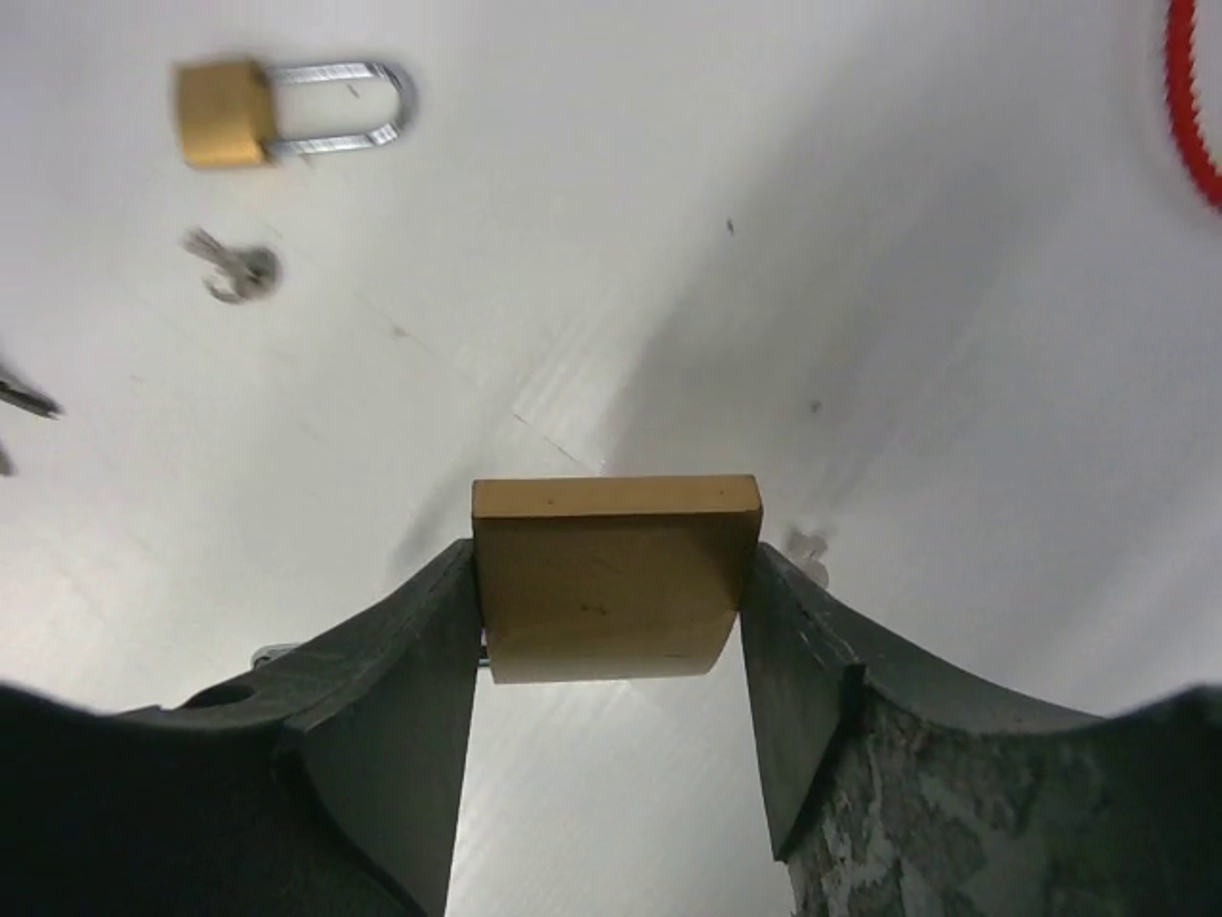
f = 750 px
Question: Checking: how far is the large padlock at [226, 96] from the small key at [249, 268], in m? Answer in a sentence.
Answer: Taking depth into account, the large padlock at [226, 96] and the small key at [249, 268] are 0.050 meters apart.

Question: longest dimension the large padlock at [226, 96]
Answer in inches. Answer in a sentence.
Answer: The length of the large padlock at [226, 96] is about 2.9 inches.

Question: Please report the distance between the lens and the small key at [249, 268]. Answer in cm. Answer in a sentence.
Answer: From the viewpoint of this photo, the small key at [249, 268] is 23.8 centimeters away.

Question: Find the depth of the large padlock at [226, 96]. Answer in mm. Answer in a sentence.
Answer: The z-distance from the camera to the large padlock at [226, 96] is 220 millimeters.

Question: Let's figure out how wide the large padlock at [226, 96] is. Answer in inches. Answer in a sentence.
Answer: The width across the large padlock at [226, 96] works out to 1.0 inches.

